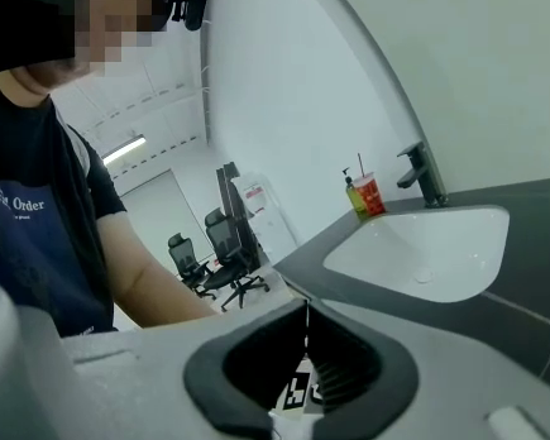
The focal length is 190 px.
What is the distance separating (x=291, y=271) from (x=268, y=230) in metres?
1.425

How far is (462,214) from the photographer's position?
33.1 centimetres

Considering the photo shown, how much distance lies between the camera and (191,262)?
118.23 inches

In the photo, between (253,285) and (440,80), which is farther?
(253,285)

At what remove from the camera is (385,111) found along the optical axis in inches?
20.07

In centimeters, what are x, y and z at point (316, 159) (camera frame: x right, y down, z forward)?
(23.0, -33.9, 101.7)

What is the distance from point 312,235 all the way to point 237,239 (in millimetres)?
1072

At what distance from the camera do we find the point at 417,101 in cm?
48.2

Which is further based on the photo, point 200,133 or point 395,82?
point 200,133

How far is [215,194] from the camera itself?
4147 mm

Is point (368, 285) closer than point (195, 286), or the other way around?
point (368, 285)

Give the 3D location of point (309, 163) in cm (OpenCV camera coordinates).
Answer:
(20.3, -34.3, 111.0)

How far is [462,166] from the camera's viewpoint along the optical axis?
0.453 meters

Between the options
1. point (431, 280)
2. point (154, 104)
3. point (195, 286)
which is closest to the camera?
point (431, 280)

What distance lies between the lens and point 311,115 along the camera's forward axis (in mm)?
850

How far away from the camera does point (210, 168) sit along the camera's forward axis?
4.106 metres

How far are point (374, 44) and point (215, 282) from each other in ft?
7.599

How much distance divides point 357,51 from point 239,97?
4.223 ft

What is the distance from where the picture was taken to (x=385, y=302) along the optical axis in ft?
0.894

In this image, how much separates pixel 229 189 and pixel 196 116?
1.568 m

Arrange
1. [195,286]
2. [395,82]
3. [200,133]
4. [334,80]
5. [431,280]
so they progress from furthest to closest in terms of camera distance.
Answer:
[200,133]
[195,286]
[334,80]
[395,82]
[431,280]

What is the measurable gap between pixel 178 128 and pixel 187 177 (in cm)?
109.5

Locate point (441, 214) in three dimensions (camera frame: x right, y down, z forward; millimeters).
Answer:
(436, -8, 386)
